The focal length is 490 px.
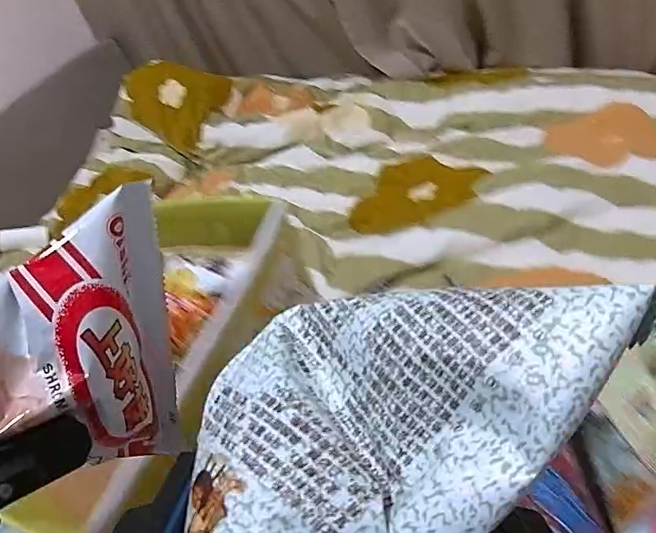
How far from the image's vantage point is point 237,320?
0.297m

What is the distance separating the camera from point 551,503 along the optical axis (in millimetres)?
186

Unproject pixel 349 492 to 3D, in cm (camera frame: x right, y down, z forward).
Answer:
(0.4, 3.6, 7.3)

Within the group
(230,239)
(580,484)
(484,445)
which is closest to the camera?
(484,445)

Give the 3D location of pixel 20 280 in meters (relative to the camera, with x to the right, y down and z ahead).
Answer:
(-0.094, 0.001, 0.129)

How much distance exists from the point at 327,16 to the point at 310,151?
0.471 m

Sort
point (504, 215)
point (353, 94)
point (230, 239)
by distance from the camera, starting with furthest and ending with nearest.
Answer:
point (353, 94) > point (504, 215) > point (230, 239)

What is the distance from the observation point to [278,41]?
128.9 centimetres

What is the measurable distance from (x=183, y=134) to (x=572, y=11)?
990mm

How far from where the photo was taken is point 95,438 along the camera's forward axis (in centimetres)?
13.9

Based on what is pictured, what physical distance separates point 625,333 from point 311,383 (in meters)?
0.058

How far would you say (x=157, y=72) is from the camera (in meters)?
1.110

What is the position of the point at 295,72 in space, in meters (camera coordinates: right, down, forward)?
(-0.093, -0.569, 1.351)

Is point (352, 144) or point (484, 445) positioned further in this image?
point (352, 144)

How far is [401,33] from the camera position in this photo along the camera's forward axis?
112.8 cm

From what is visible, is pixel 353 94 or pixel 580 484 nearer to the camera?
pixel 580 484

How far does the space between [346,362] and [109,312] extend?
0.090 metres

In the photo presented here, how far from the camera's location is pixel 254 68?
137.6 centimetres

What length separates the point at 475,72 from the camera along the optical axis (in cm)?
109.5

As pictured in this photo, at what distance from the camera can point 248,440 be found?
81 millimetres

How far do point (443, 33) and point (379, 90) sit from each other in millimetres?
236

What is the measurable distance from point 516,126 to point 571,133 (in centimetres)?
11.1
